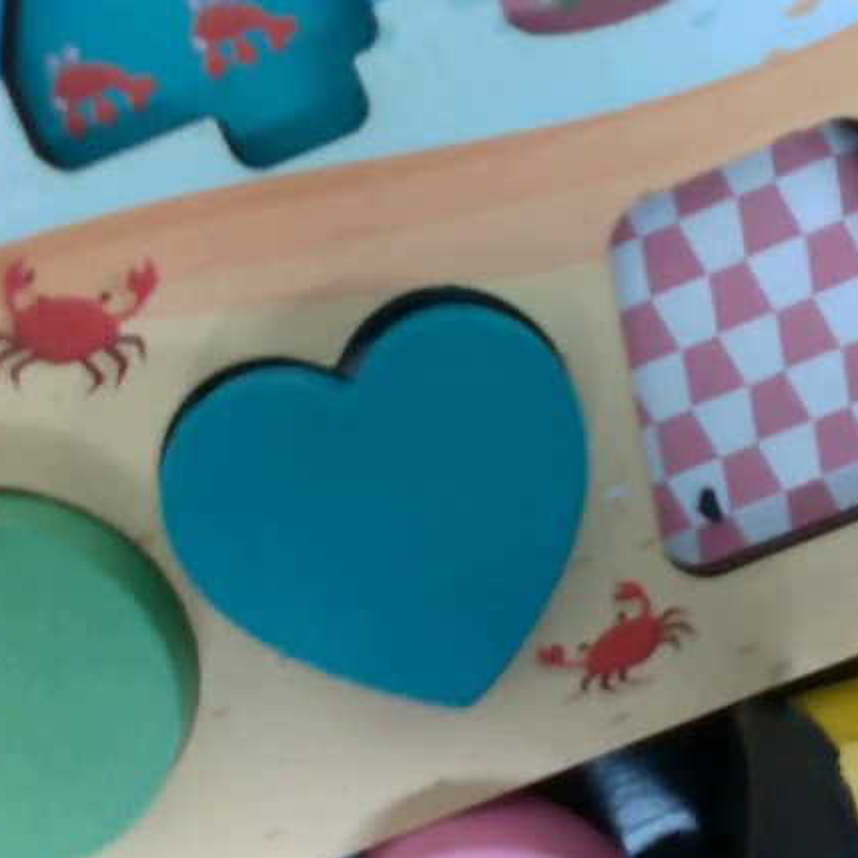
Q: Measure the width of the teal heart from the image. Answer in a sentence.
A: I'd estimate 3.4 centimetres.
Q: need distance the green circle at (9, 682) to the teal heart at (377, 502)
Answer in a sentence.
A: It's about 3.5 centimetres.
